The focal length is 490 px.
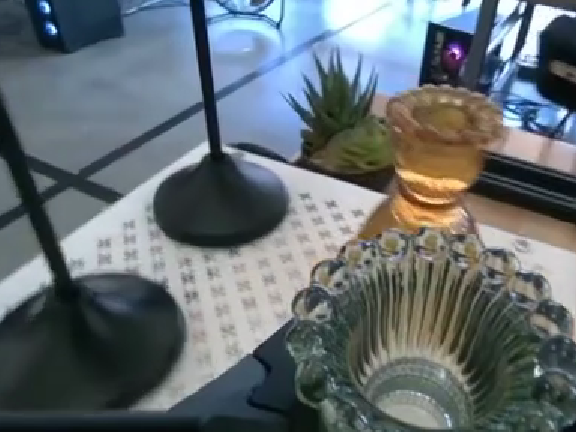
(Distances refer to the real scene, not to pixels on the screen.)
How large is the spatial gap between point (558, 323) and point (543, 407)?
15 millimetres

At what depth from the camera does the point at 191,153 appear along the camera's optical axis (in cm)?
30.7

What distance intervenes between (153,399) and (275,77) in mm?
2791

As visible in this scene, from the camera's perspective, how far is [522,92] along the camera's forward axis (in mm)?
2436

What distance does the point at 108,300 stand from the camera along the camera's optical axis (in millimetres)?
183

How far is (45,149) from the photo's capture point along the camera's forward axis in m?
2.249

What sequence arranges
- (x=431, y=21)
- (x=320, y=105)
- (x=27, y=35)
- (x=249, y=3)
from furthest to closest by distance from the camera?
(x=249, y=3) > (x=27, y=35) > (x=431, y=21) > (x=320, y=105)

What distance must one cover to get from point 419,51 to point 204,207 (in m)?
3.248

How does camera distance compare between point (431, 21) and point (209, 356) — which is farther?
point (431, 21)

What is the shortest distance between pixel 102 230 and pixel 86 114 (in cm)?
245.0

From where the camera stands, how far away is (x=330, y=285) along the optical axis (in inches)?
3.20

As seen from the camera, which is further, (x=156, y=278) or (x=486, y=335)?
(x=156, y=278)

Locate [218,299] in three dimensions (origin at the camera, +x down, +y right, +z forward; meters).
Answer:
(0.036, -0.029, 0.216)

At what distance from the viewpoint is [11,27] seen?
11.189ft

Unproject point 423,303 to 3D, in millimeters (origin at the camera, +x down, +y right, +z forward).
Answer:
(16, 25, 85)

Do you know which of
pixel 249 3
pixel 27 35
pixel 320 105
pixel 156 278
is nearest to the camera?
pixel 156 278

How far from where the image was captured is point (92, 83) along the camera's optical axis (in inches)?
109.11

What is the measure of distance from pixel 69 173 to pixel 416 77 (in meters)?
1.890

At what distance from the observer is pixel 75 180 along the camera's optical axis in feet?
6.746

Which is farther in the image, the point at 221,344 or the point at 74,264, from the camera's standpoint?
the point at 74,264

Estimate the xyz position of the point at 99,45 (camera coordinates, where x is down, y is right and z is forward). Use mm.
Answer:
(-1039, -1132, 3202)

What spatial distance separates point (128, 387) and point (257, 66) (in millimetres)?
2932

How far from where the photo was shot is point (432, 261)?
0.267ft
